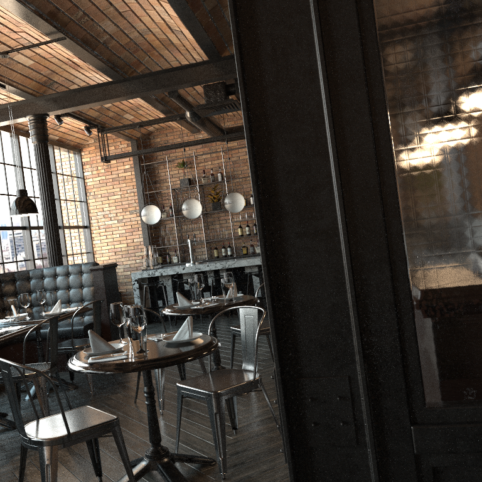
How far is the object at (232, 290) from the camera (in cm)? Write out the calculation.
Endpoints: (223, 296), (237, 288)
Physical span: about 13.9 cm
Span in the image = sqrt((237 - 223)^2 + (296 - 288)^2) = 16 px
Focal length: about 560 px
Distance = focal length * physical span / span in the image = 560 * 13.9 / 16 = 486.5 cm
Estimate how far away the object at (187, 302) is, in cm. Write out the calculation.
Endpoints: (176, 294), (199, 304)
Physical span: about 21.6 cm
Span in the image = sqrt((199 - 176)^2 + (304 - 294)^2) = 25 px
Distance = focal length * physical span / span in the image = 560 * 21.6 / 25 = 483.8 cm
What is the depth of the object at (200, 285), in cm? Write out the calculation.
Endpoints: (198, 273), (200, 299)
Physical span: about 23.4 cm
Span in the image = sqrt((200 - 198)^2 + (299 - 273)^2) = 26 px
Distance = focal length * physical span / span in the image = 560 * 23.4 / 26 = 504.0 cm
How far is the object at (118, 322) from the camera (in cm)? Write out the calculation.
Endpoints: (113, 302), (121, 341)
Physical span: about 23.6 cm
Span in the image = sqrt((121 - 113)^2 + (341 - 302)^2) = 40 px
Distance = focal length * physical span / span in the image = 560 * 23.6 / 40 = 330.4 cm
